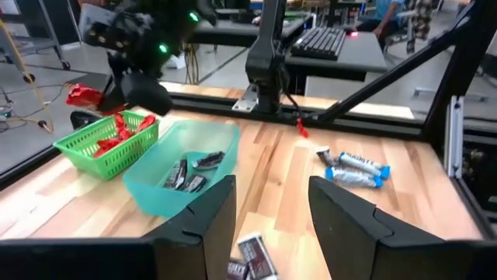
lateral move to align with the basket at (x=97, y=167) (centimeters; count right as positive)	-26.0
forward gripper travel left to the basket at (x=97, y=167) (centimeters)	26.9
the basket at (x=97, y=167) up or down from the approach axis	down
